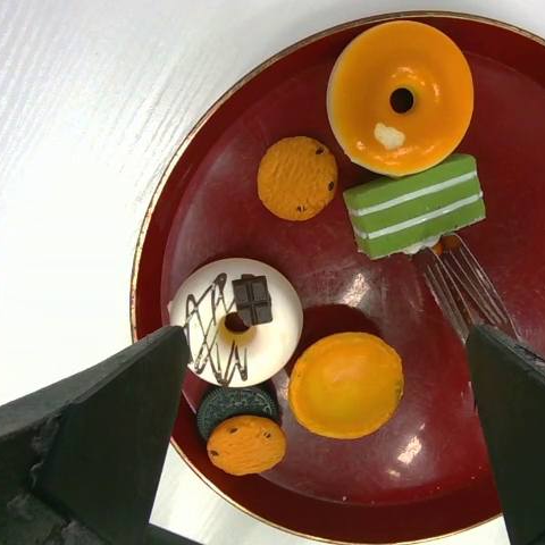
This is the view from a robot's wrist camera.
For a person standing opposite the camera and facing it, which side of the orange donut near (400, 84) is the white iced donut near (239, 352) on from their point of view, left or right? Right.
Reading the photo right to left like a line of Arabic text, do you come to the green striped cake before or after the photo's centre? Before.
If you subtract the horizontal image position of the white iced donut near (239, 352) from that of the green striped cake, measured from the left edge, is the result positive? Yes.
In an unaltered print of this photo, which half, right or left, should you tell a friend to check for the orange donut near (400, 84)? Right.
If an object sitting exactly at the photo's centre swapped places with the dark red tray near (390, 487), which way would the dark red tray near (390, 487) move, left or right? Left.
